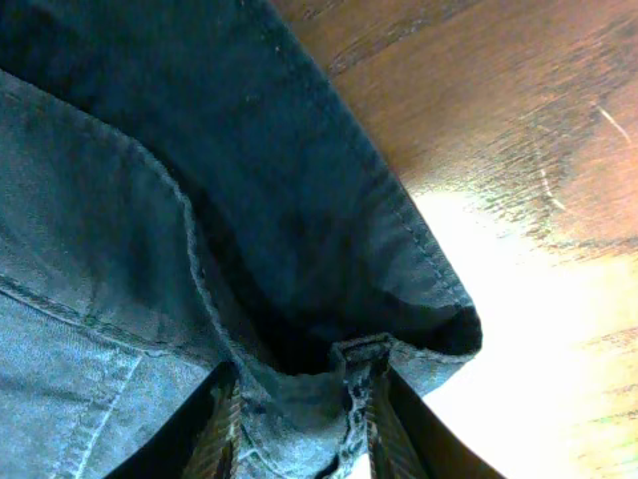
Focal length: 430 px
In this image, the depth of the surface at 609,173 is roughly 8.0 centimetres.
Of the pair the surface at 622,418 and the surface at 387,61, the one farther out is the surface at 622,418.
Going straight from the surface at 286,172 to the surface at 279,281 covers 2.4 centimetres.
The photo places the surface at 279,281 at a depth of 9.0 centimetres.
